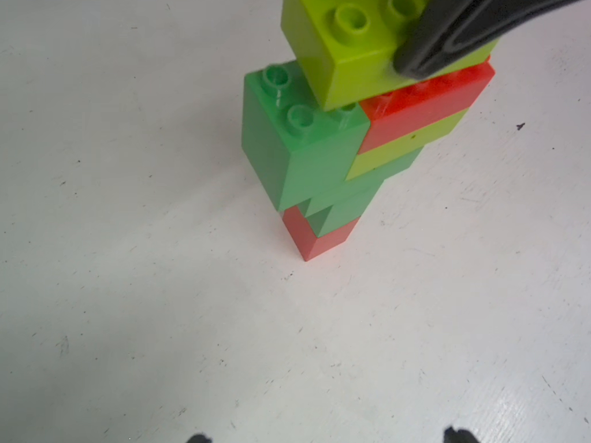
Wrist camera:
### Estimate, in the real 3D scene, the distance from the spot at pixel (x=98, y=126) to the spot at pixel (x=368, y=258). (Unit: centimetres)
19.3 centimetres

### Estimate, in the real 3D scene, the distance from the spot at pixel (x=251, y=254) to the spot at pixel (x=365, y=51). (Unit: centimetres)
16.4 centimetres

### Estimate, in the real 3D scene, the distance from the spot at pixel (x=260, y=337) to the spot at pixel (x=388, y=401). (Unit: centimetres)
8.4 centimetres

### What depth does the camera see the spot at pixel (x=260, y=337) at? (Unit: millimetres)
229 millimetres

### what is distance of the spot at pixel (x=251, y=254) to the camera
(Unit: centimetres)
24.8 centimetres

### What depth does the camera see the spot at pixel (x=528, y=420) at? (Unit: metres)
0.230 metres

